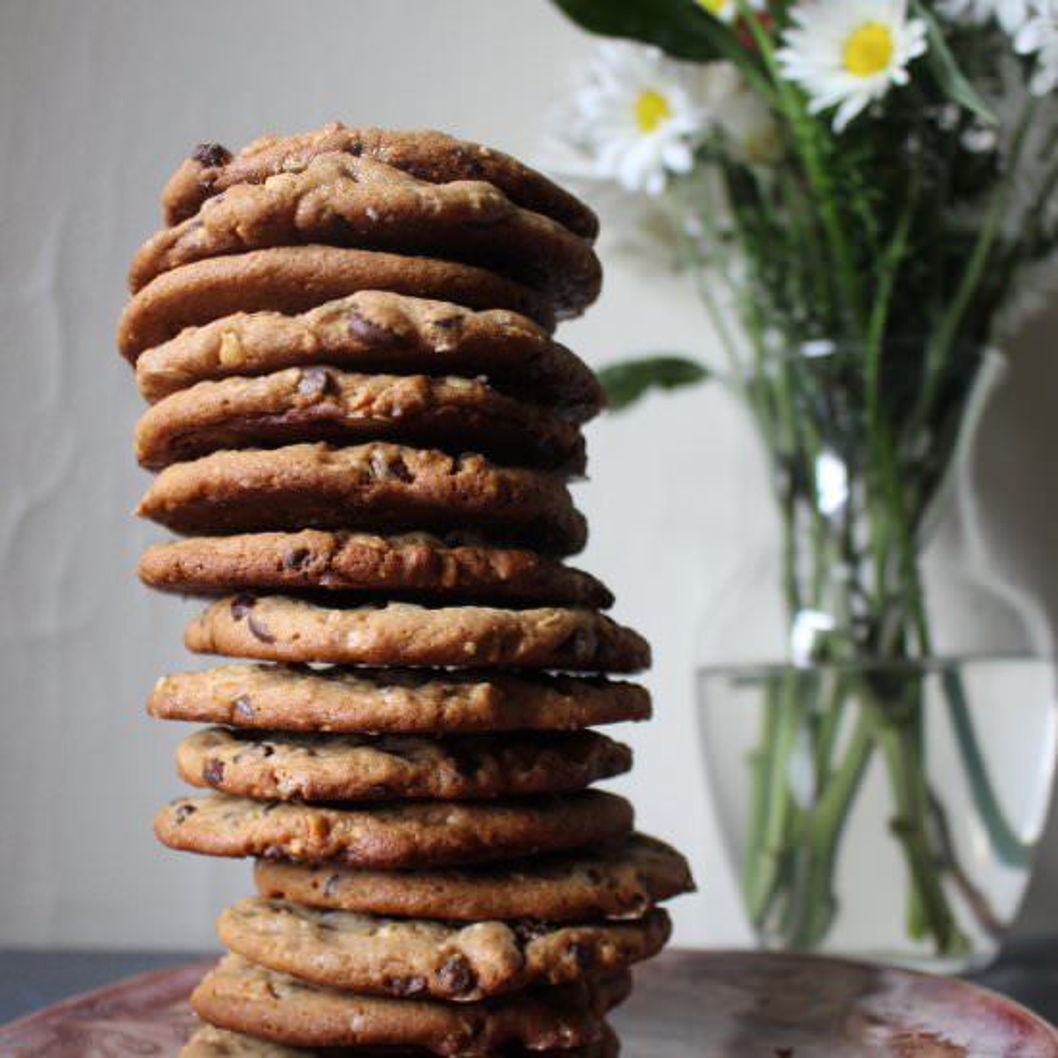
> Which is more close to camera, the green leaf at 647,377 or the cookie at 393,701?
the cookie
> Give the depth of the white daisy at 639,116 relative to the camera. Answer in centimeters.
approx. 54.4 cm
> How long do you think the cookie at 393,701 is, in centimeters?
approx. 9.0 cm
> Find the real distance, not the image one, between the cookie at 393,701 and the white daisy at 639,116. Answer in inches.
approx. 8.5 in
